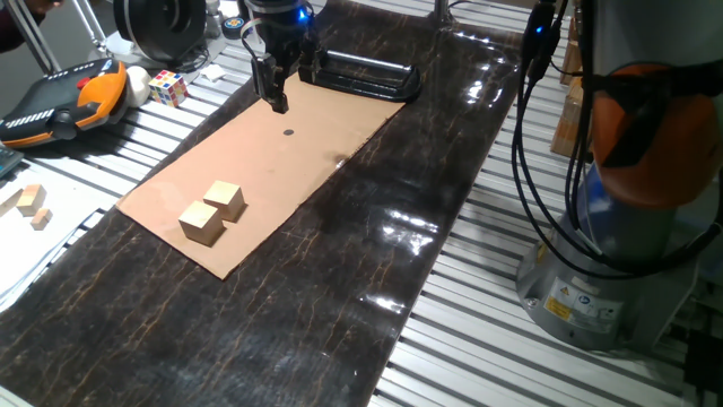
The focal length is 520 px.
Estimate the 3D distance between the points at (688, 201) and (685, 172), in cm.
3.3
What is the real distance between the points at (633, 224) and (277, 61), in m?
0.51
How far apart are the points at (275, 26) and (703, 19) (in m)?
0.50
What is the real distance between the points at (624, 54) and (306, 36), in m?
0.50
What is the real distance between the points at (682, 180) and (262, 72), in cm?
53.0
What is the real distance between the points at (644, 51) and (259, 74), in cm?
48.9
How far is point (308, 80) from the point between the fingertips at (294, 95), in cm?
4.2
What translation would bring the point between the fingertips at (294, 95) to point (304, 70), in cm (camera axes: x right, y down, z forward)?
1.5, -4.3, 1.0
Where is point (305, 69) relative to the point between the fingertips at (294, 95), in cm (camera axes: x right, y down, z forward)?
1.8, -4.4, 0.7
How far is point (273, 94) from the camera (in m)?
0.77
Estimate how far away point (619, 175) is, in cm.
49.9
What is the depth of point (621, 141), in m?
0.49
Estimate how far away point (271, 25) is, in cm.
70.9
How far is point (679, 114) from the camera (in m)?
0.46
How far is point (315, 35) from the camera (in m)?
0.82
